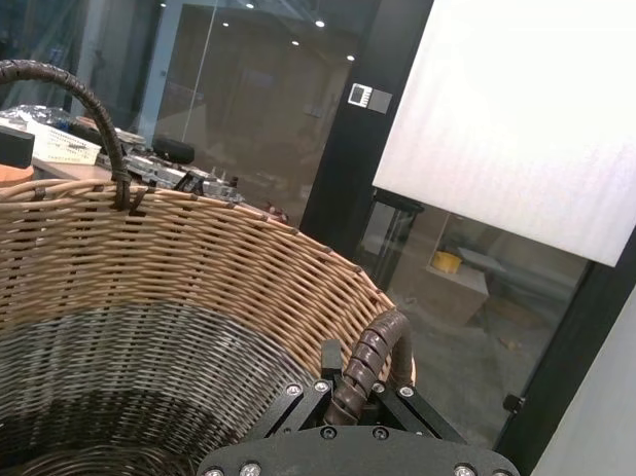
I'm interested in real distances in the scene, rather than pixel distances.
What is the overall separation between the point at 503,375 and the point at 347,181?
107.4cm

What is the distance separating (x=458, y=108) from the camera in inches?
63.37

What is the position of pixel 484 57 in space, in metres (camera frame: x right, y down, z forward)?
(0.639, -0.696, 1.553)

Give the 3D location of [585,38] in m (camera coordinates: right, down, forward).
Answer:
(0.946, -0.707, 1.428)

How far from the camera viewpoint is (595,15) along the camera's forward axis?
1.412 meters

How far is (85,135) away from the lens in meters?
1.825

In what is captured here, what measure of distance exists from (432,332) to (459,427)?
44.7cm

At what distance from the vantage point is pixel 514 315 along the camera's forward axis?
1668 mm

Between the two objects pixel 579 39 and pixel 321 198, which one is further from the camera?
pixel 321 198

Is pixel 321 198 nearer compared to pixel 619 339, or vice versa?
pixel 619 339

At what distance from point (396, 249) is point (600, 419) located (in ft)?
3.083

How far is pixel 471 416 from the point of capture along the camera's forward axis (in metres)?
1.775

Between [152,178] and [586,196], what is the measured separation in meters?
1.674

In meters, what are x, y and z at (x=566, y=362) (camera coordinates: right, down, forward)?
(0.981, 0.491, 1.578)

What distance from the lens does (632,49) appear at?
4.534 ft

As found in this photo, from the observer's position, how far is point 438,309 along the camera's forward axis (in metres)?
1.772

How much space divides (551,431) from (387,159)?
130.2 centimetres

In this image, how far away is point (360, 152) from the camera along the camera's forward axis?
1.774 m

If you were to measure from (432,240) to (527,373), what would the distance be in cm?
68.3

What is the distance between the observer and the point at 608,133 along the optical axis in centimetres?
143.6
